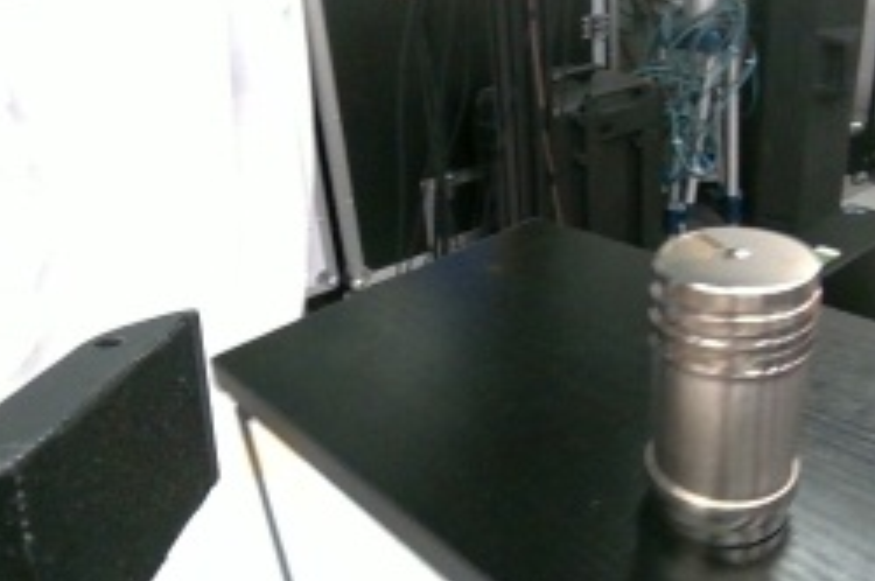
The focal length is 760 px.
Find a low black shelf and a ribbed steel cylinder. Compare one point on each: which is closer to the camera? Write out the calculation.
Low black shelf: pixel (498, 383), depth ≈ 28.8 cm
Ribbed steel cylinder: pixel (729, 390), depth ≈ 18.6 cm
Depths: 18.6 < 28.8
Answer: ribbed steel cylinder
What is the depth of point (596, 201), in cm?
205.9
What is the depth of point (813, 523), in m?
0.21
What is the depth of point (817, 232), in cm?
171.2
